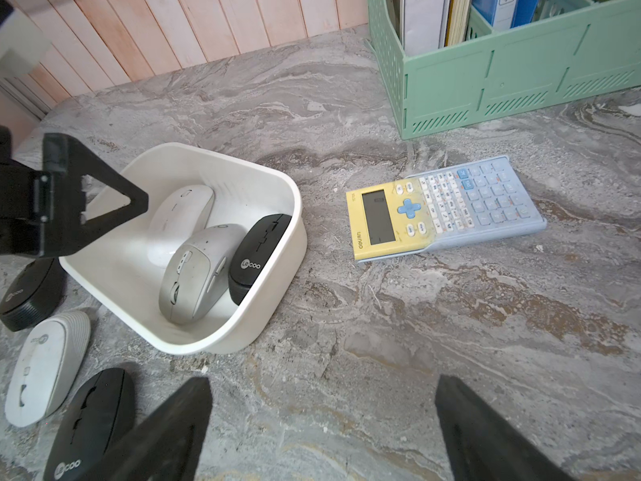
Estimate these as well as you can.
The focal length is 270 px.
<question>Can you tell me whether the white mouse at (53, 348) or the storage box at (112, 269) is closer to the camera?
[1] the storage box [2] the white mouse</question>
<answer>2</answer>
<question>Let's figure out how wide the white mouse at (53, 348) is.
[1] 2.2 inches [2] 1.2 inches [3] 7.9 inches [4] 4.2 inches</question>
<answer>1</answer>
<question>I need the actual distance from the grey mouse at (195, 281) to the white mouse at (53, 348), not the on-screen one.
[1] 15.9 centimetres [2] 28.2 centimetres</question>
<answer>1</answer>
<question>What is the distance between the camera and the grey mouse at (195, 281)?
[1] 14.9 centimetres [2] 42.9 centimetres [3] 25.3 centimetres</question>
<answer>3</answer>
